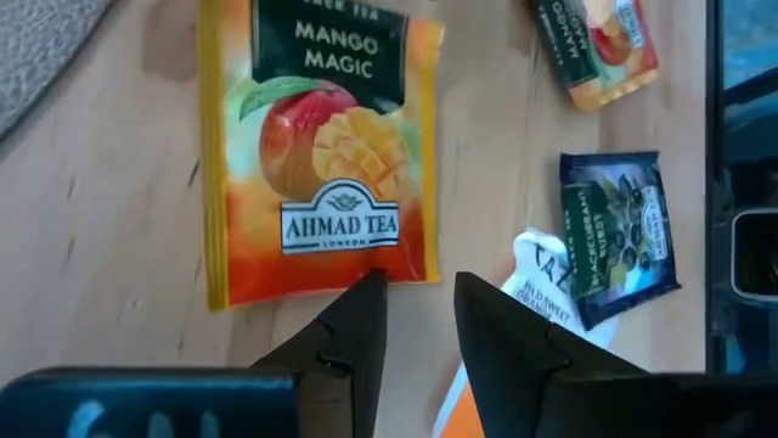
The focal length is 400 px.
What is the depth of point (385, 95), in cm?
11.1
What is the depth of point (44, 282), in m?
0.075
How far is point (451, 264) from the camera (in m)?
0.122
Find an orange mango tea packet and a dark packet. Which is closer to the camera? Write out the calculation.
Orange mango tea packet: at (317, 66), depth ~ 10.1 cm
Dark packet: at (614, 206), depth ~ 16.0 cm
Depths: 10.1 < 16.0
Closer to the camera: orange mango tea packet
